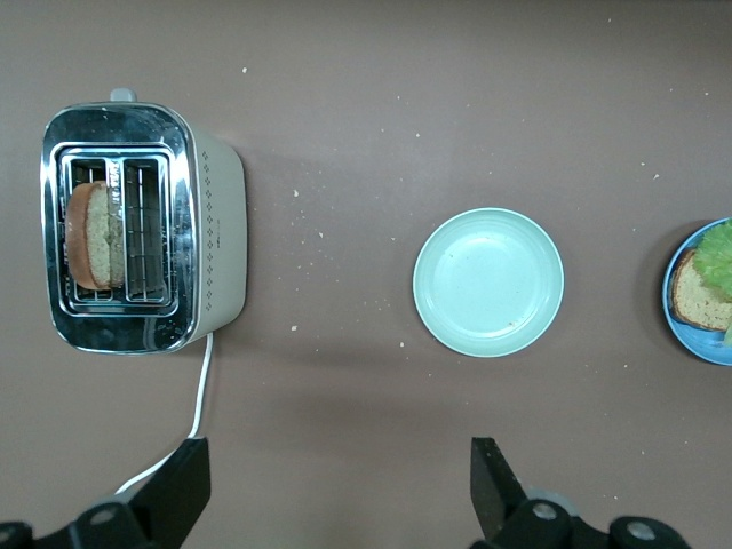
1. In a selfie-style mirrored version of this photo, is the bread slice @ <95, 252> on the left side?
no
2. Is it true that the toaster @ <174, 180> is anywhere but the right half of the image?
yes
